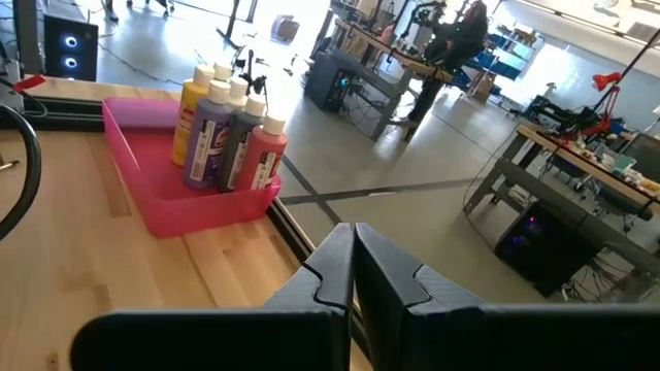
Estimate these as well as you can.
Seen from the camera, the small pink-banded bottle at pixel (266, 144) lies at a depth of 440 mm.
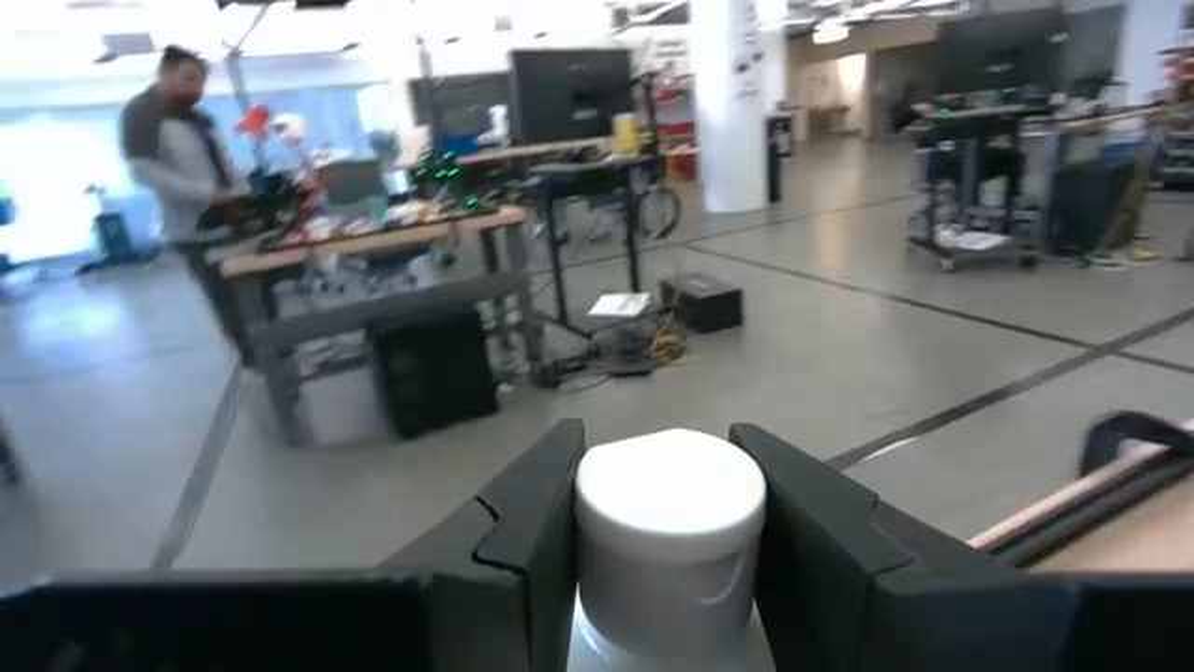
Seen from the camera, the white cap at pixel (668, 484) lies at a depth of 85 mm.
